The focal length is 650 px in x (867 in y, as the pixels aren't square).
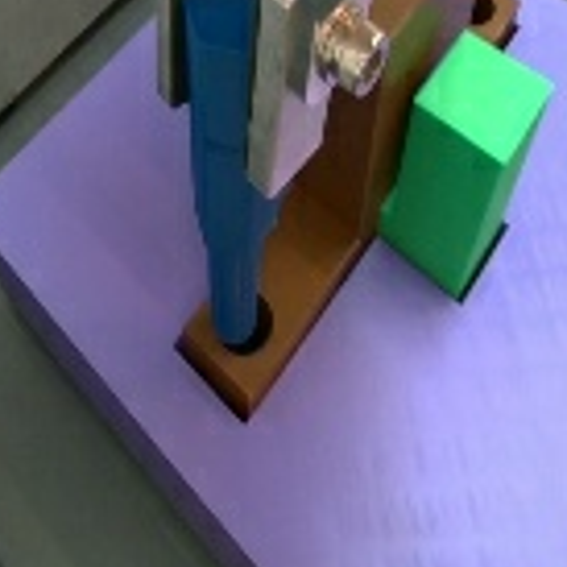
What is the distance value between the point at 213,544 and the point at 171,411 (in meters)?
0.04

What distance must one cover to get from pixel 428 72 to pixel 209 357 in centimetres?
10.0

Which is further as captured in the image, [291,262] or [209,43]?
[291,262]

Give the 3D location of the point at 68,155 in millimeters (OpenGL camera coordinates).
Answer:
(-89, 40, -260)

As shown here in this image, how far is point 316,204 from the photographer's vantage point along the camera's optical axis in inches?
9.48

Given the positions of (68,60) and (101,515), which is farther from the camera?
(68,60)

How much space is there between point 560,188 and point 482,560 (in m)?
0.11

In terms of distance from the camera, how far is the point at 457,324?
233 millimetres

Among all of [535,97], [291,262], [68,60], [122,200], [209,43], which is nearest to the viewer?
[209,43]

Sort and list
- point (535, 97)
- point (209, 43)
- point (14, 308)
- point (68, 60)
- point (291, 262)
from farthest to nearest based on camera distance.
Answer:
1. point (68, 60)
2. point (14, 308)
3. point (291, 262)
4. point (535, 97)
5. point (209, 43)

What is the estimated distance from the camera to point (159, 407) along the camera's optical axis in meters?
0.22

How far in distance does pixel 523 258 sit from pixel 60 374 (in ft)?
0.63

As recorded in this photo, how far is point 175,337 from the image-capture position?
228mm

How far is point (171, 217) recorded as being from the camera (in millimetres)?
249

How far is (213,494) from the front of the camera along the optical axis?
0.679 ft

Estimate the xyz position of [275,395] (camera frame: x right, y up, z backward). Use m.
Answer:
(-0.003, -0.028, -0.221)

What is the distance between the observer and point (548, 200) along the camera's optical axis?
25.5 cm

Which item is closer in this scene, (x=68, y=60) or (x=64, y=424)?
(x=64, y=424)

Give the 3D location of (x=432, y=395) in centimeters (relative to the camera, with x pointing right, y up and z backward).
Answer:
(4.8, -2.7, -22.3)

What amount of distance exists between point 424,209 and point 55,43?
0.23 meters

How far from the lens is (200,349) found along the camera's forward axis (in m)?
0.22

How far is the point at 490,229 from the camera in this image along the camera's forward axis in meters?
0.23

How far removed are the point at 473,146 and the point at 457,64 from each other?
0.078 ft
